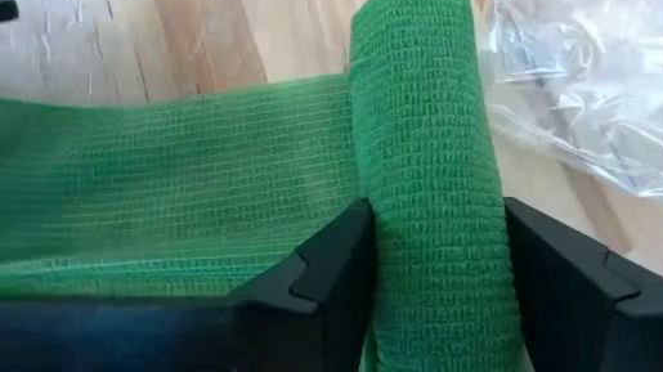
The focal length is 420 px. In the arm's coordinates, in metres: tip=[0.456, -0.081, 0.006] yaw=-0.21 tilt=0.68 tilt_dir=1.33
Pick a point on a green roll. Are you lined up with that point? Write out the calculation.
Green roll: pixel (149, 200)
Going straight down, the gripper lands at: (432, 216)
Gap right in the picture ≈ -0.076 m
Gap up in the picture ≈ 0.004 m
Picture right, in the arm's axes = (cos(yaw), sin(yaw)) = (cos(-0.21), sin(-0.21)) = (0.978, -0.208)
Picture up, in the arm's axes = (-sin(yaw), cos(yaw)) = (0.208, 0.978)
Move = gap right · picture right + gap up · picture up = -0.076 · (0.978, -0.208) + 0.004 · (0.208, 0.978) = (-0.073, 0.020) m
Target = tip + move = (0.456, -0.081) + (-0.073, 0.020) = (0.383, -0.061) m
Distance to move = √((-0.073)² + 0.020²) = 0.076 m
Lined up (within 0.02 m)? 0.076 ≥ 0.02, so no
